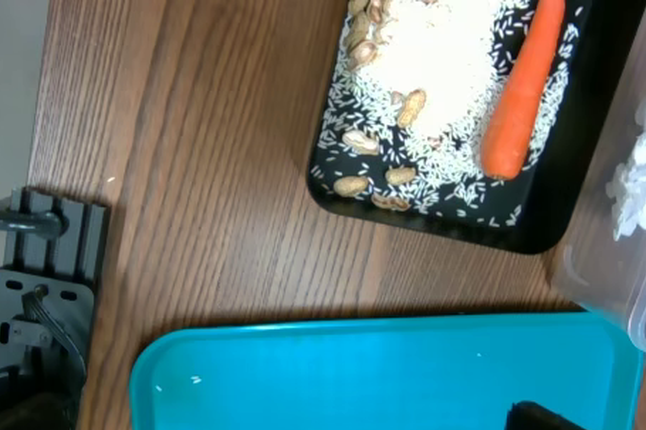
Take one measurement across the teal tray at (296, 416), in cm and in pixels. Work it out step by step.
Actual span ≈ 41.6 cm
Opposite edges: (134, 424), (634, 405)
Apparent span = √((634 - 134)² + (424 - 405)²) = 500 px
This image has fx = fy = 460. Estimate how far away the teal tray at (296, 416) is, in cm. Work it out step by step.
Depth = focal length · actual span / apparent span = 460 · 41.6 / 500 = 38.3 cm
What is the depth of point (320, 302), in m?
0.355
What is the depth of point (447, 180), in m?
0.340
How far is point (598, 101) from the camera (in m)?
0.320
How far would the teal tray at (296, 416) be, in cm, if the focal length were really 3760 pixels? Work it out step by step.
Depth = focal length · actual span / apparent span = 3760 · 41.6 / 500 = 312.8 cm
